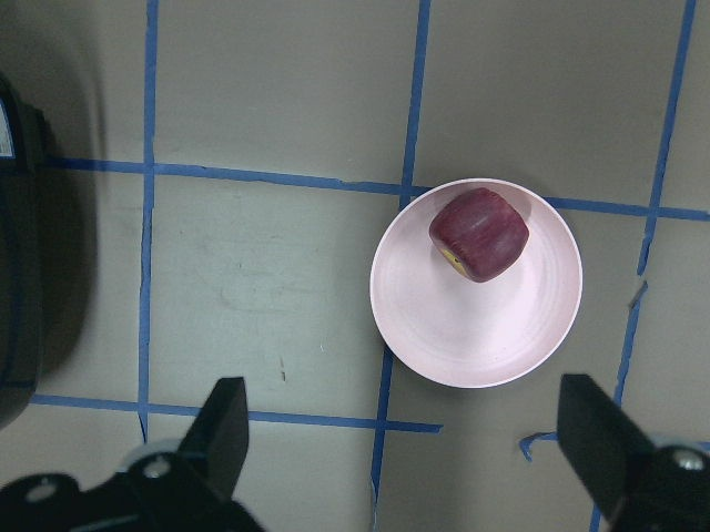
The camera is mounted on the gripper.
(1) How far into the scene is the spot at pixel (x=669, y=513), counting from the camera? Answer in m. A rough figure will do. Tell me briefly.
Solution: The spot at pixel (x=669, y=513) sits 0.08 m from the camera.
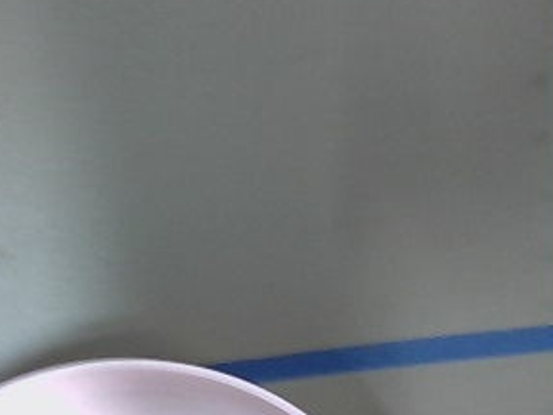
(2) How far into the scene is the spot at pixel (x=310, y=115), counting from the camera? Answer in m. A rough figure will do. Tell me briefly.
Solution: The spot at pixel (x=310, y=115) sits 0.31 m from the camera.
